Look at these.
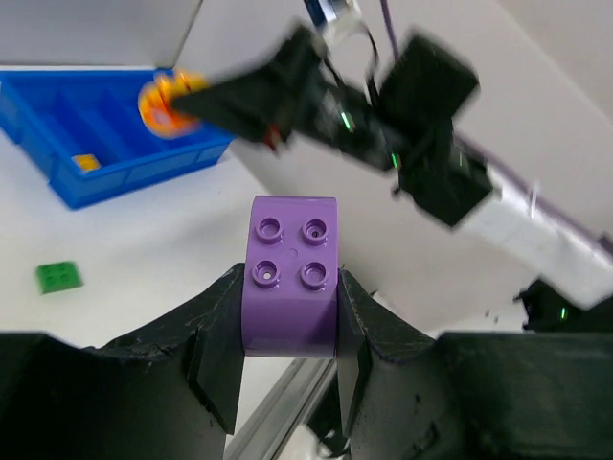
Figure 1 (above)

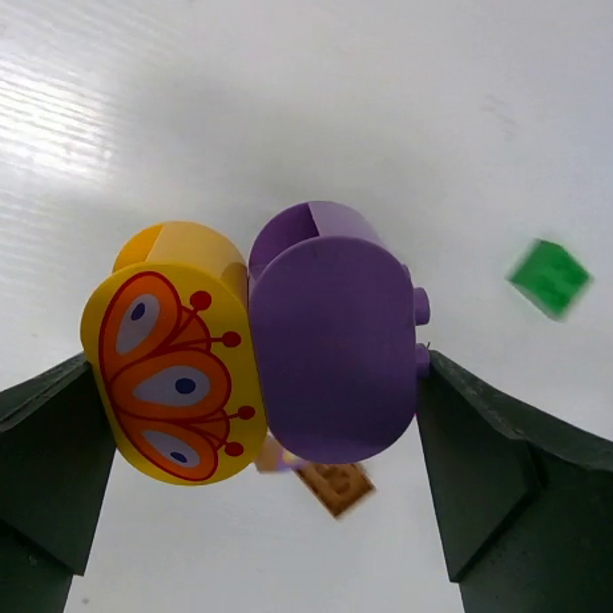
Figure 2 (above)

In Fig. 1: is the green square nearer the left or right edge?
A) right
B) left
B
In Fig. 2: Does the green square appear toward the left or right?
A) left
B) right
B
